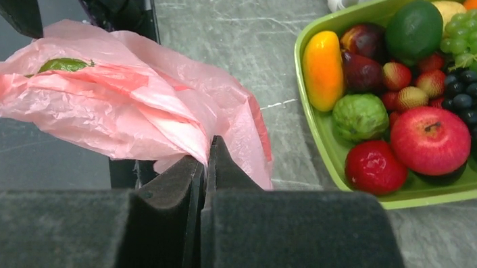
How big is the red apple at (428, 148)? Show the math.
Actual size ≈ 7.7 cm
Edges: (424, 174), (436, 108)
Size in pixels = √((436 − 424)² + (174 − 108)²) = 67 px
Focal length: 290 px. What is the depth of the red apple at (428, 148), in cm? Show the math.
Depth = focal length × actual size ÷ size in pixels = 290 × 7.7 ÷ 67 = 33.3 cm
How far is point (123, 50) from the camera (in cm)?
15.2
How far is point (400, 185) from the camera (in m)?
0.369
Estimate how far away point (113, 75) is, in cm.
13.6
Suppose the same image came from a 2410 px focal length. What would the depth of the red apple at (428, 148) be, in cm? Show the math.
Depth = focal length × actual size ÷ size in pixels = 2410 × 7.7 ÷ 67 = 277.0 cm
